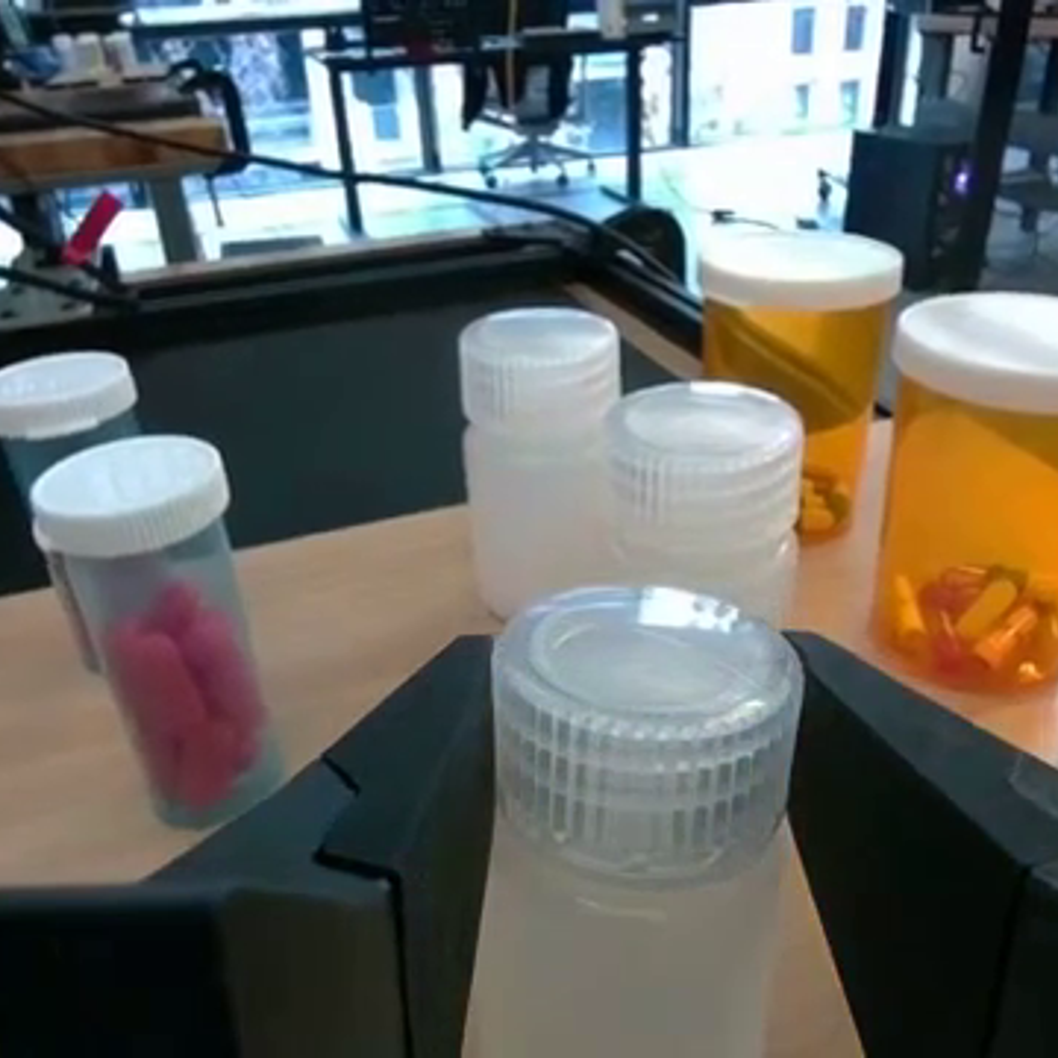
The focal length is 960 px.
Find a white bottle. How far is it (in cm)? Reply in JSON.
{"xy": [536, 351], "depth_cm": 18.3}
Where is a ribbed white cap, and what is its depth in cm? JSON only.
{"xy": [648, 680], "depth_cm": 9.5}
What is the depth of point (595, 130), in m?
3.735
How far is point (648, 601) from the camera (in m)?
0.105
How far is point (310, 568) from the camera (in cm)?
23.1
